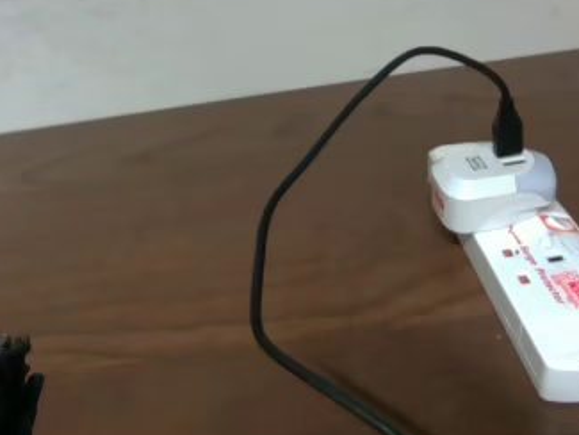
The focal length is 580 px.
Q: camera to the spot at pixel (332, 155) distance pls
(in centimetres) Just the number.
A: 47.6
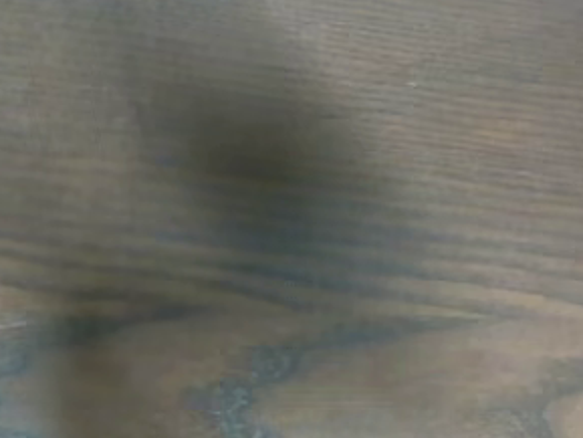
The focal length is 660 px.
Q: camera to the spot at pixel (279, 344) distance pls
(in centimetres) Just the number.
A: 23.4
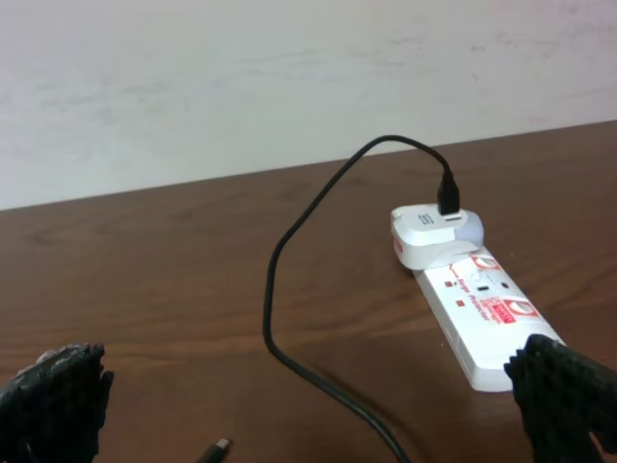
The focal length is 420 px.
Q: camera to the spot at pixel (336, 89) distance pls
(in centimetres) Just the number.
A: 55.8
